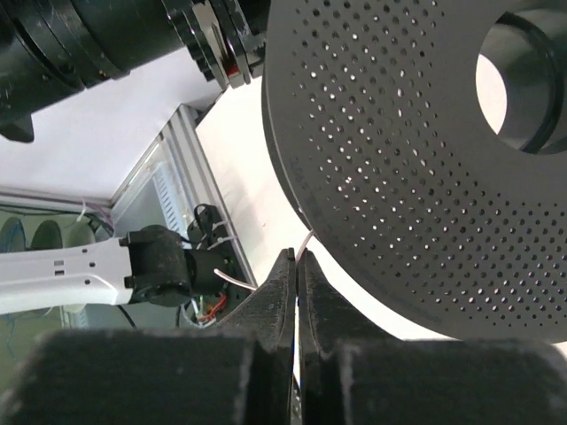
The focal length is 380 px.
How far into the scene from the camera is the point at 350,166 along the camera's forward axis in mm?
126

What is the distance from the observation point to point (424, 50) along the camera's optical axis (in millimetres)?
122

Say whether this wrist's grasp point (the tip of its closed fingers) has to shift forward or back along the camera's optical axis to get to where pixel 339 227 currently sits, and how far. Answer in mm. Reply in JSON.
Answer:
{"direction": "back", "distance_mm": 20}

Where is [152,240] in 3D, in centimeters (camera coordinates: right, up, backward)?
(-14.9, -3.2, -44.4)

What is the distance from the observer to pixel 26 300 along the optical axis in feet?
1.238

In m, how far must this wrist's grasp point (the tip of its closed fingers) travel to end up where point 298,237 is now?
0.322

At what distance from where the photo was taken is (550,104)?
14.6 cm

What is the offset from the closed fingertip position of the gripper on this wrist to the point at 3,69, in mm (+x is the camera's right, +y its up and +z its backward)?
(-120, 76, -11)

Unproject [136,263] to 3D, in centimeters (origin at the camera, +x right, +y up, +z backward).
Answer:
(-16.0, -5.6, -42.5)

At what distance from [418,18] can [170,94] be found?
0.597m

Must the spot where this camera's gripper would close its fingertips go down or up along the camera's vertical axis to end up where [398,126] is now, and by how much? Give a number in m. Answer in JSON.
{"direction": "up", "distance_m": 0.046}

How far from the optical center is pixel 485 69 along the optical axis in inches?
13.64

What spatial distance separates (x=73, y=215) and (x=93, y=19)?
28.19 inches

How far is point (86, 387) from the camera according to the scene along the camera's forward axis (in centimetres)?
3.1

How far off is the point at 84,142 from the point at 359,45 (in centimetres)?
65.6

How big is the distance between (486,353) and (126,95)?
0.680 metres

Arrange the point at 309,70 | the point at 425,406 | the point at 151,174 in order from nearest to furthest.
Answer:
the point at 425,406
the point at 309,70
the point at 151,174

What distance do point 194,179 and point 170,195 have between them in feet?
0.223

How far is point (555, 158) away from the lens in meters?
0.133

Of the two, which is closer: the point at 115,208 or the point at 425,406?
the point at 425,406

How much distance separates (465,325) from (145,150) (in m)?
0.699

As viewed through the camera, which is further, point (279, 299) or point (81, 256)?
point (81, 256)

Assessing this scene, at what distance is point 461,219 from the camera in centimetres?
13.2

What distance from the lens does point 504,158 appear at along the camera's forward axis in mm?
131

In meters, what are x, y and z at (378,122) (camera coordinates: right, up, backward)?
(0.032, 0.030, -0.125)

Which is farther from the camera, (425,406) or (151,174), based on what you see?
(151,174)

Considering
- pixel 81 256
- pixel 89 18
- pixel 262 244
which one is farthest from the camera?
pixel 262 244
